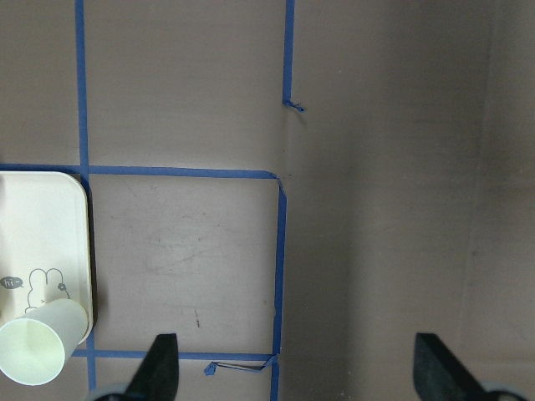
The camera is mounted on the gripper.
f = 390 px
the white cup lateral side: Left
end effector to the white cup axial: 11.7 inches
